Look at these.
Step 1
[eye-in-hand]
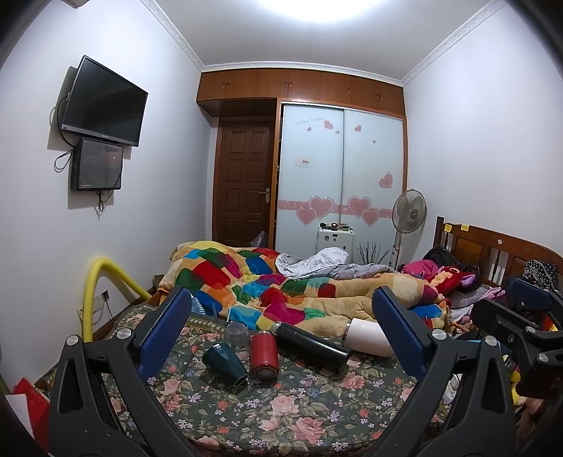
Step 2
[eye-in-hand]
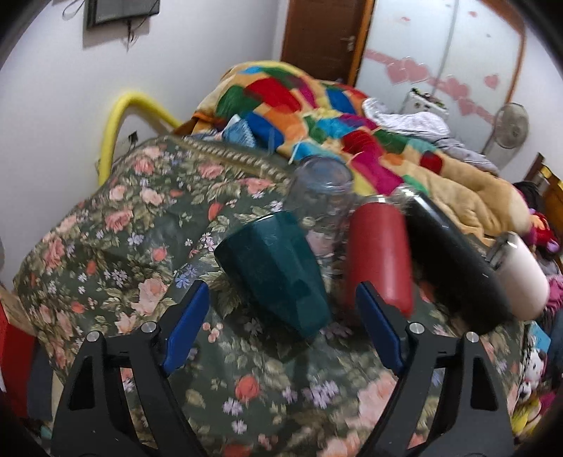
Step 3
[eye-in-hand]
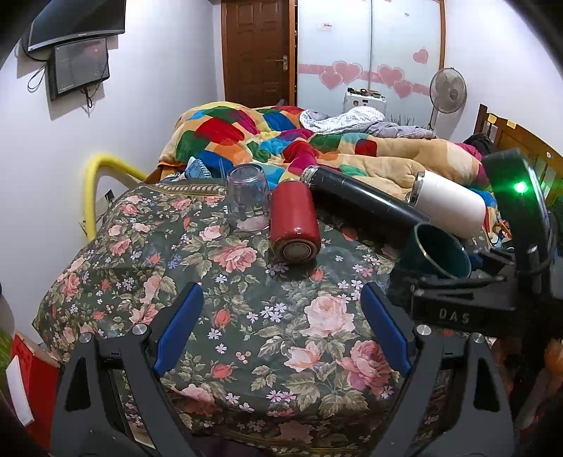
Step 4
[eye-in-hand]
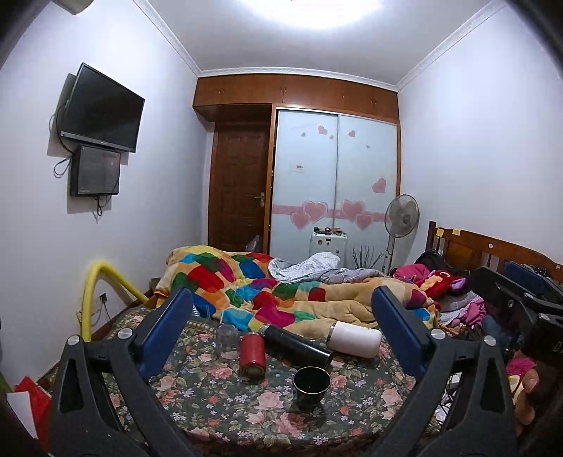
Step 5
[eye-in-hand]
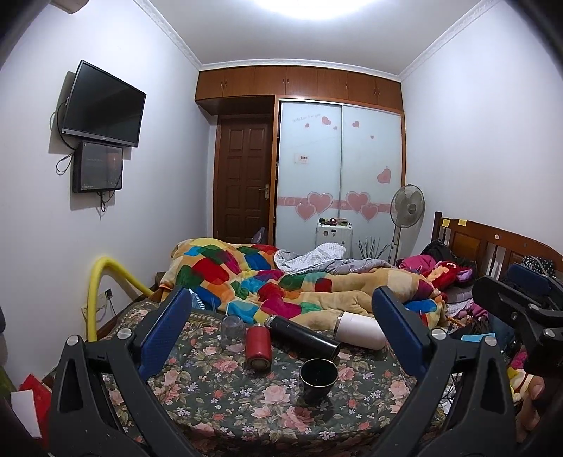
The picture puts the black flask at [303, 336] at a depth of 48 centimeters.
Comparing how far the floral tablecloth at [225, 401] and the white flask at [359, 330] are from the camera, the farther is the white flask.
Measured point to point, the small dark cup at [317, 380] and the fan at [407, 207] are 191 centimeters apart.
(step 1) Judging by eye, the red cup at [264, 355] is 41 centimeters from the camera.
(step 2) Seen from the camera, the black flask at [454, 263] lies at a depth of 17 centimeters.
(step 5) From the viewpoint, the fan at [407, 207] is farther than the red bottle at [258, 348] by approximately 138 centimeters.
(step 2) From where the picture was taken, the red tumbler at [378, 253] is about 16 centimeters away.
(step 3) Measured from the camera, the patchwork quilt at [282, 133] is 87 centimeters away.
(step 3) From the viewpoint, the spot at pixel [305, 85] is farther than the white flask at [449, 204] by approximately 152 centimeters.
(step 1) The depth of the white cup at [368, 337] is 45 centimeters.
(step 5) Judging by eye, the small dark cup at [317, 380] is 36 centimeters from the camera.
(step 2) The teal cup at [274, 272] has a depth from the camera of 14 centimeters.
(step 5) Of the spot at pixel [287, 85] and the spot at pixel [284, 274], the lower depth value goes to the spot at pixel [284, 274].
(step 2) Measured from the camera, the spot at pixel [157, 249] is 23 centimeters away.
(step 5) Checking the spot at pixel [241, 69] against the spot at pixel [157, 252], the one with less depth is the spot at pixel [157, 252].
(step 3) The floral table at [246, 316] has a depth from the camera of 23 centimeters.
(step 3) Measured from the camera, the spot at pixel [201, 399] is 16 centimeters away.
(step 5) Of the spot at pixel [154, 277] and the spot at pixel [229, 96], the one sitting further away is the spot at pixel [229, 96].
